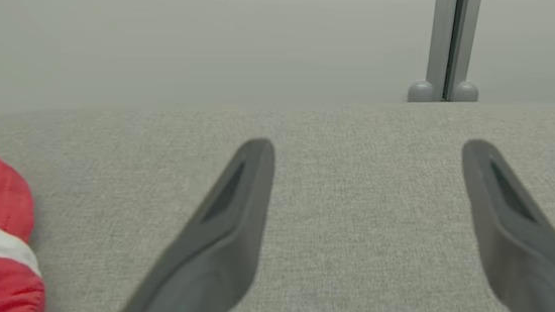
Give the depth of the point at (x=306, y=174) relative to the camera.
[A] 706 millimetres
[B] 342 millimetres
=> [B]
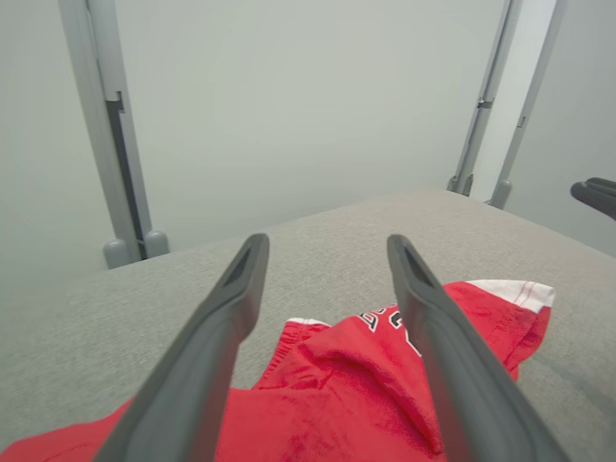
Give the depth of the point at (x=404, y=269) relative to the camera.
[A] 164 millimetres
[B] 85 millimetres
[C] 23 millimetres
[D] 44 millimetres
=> [B]
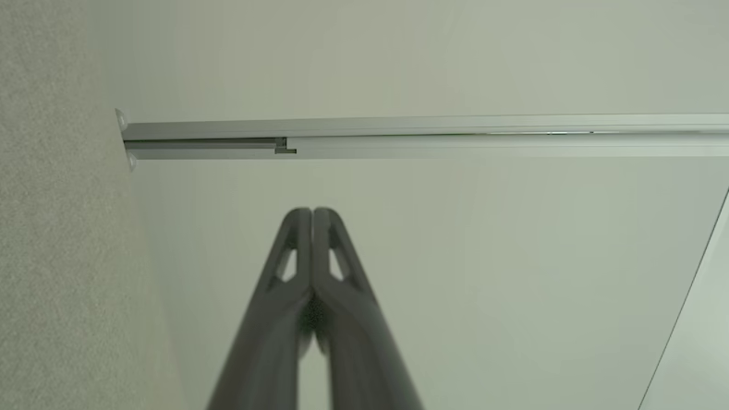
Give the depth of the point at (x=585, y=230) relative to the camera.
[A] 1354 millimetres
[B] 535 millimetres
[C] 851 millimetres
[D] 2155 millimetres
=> [C]
